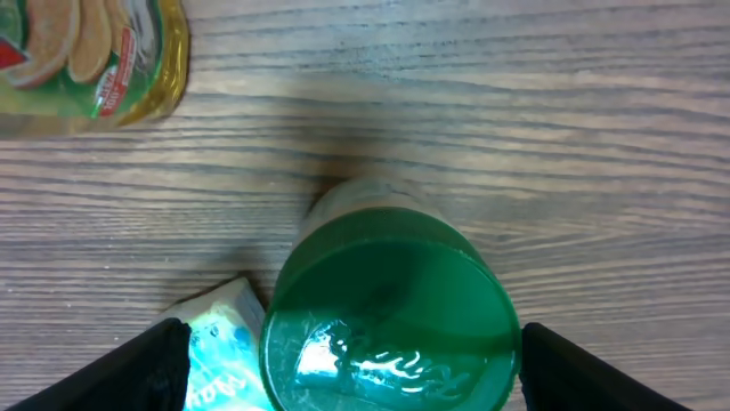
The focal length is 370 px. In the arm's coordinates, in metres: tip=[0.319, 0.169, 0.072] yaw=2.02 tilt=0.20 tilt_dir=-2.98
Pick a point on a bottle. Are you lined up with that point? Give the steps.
Bottle: pixel (92, 57)
Where the gripper would land: (361, 339)
Gap right in the image ≈ -0.071 m
Gap up in the image ≈ 0.071 m
Image right, in the arm's axes = (cos(yaw), sin(yaw)) = (cos(2.02), sin(2.02)) = (-0.434, 0.901)
Image up, in the arm's axes = (-sin(yaw), cos(yaw)) = (-0.901, -0.434)
Move = gap right × image right + gap up × image up = -0.071 × (-0.434, 0.901) + 0.071 × (-0.901, -0.434) = (-0.033, -0.095) m
Target = tip + move = (0.319, 0.169) + (-0.033, -0.095) = (0.286, 0.074) m
Length of the move = √((-0.033)² + (-0.095)²) = 0.101 m
Lined up (within 0.02 m)? 0.101 ≥ 0.02, so no
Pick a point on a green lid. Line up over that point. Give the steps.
Green lid: pixel (388, 314)
Where the gripper would land: (361, 339)
Gap right in the image ≈ 0.006 m
Gap up in the image ≈ 0.013 m
Image right, in the arm's axes = (cos(yaw), sin(yaw)) = (cos(2.02), sin(2.02)) = (-0.434, 0.901)
Image up, in the arm's axes = (-sin(yaw), cos(yaw)) = (-0.901, -0.434)
Move = gap right × image right + gap up × image up = 0.006 × (-0.434, 0.901) + 0.013 × (-0.901, -0.434) = (-0.014, 0.000) m
Target = tip + move = (0.319, 0.169) + (-0.014, 0.000) = (0.305, 0.169) m
Length of the move = √((-0.014)² + 0.000²) = 0.014 m
Lined up already (within 0.02 m)? 0.014 < 0.02, so yes
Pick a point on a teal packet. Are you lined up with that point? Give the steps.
Teal packet: pixel (222, 341)
Where the gripper would land: (361, 339)
Gap right in the image ≈ -0.054 m
Gap up in the image ≈ -0.033 m
Image right, in the arm's axes = (cos(yaw), sin(yaw)) = (cos(2.02), sin(2.02)) = (-0.434, 0.901)
Image up, in the arm's axes = (-sin(yaw), cos(yaw)) = (-0.901, -0.434)
Move = gap right × image right + gap up × image up = -0.054 × (-0.434, 0.901) + (-0.033) × (-0.901, -0.434) = (0.053, -0.034) m
Target = tip + move = (0.319, 0.169) + (0.053, -0.034) = (0.372, 0.135) m
Length of the move = √(0.053² + (-0.034)²) = 0.063 m
Lined up (within 0.02 m)? 0.063 ≥ 0.02, so no
